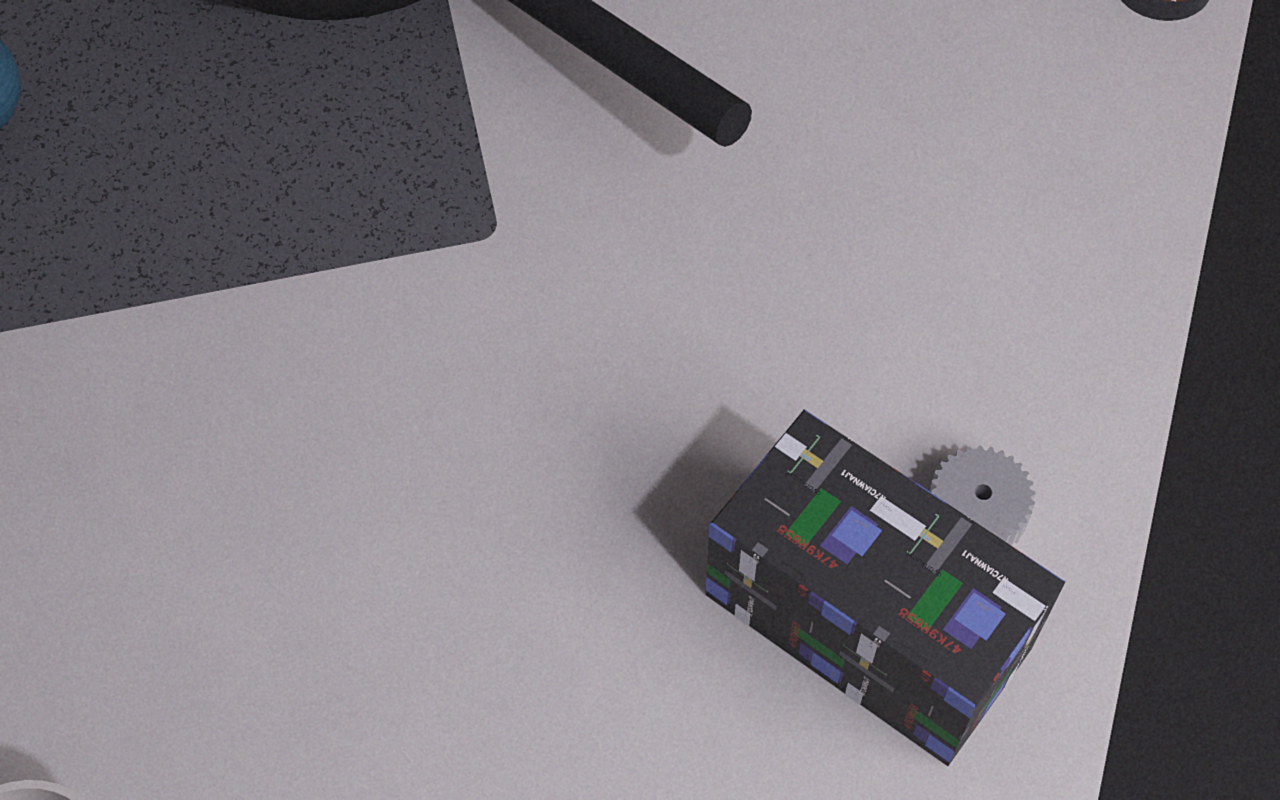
Estimate, in the real 3D scene, the distance from the gear located at <987, 490> to the point at <1142, 657>.
=> Just about 33.4 inches.
I wonder if the box located at <877, 585> is further away from the camera than the point at <1142, 657>. Answer yes or no.
=> no
Taking depth into account, what's the distance between the point at <997, 76> and the box located at <877, 585>?
=> Roughly 12.4 inches in a straight line.
how far is it the point at <1194, 530> to the point at <863, 343>
=> Best guess: 34.7 inches.
camera to the gear located at <987, 490> distance pls
=> It's roughly 31.3 inches from the lens.
